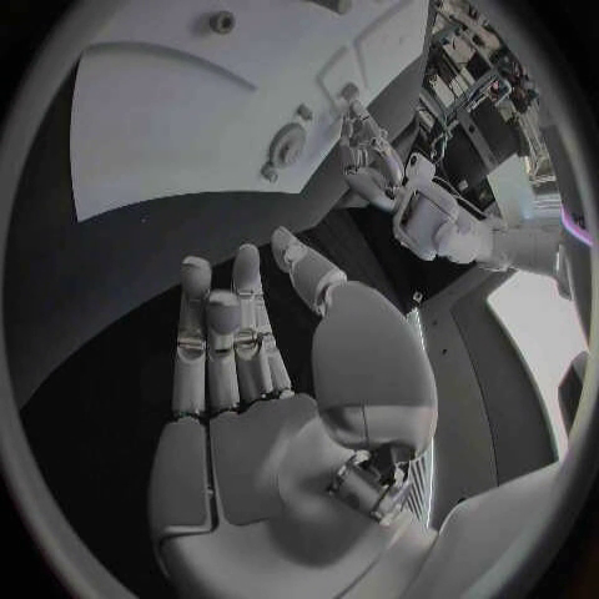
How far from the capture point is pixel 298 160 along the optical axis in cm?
26.2

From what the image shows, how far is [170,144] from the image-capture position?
9.3cm

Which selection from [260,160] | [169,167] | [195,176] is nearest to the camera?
[169,167]

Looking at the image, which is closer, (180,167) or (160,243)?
(180,167)

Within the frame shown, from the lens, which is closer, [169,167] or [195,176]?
[169,167]

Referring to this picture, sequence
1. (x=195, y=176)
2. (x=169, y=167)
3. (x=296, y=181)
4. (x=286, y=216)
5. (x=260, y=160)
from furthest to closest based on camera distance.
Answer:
(x=286, y=216) > (x=296, y=181) > (x=260, y=160) > (x=195, y=176) > (x=169, y=167)

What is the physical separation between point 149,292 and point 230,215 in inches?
6.77

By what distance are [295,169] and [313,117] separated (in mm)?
95

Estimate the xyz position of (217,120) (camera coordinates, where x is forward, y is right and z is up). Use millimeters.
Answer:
(110, -69, 129)

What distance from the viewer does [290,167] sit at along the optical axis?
0.865 ft

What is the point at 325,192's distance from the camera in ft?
1.765

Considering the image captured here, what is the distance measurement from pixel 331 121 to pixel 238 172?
6.86 inches

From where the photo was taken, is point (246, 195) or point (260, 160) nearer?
point (260, 160)

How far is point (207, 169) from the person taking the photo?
0.482 feet

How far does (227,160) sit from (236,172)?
0.027 m

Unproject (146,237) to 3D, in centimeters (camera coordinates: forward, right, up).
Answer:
(14.3, -16.9, 5.6)

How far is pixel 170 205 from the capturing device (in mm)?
144

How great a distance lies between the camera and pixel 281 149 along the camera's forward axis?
7.43 inches

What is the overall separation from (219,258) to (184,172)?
226mm

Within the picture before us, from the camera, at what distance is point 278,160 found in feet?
0.664

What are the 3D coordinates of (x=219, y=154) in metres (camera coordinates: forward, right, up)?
(0.142, -0.079, 0.123)

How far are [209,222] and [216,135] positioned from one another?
123mm

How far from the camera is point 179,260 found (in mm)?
230
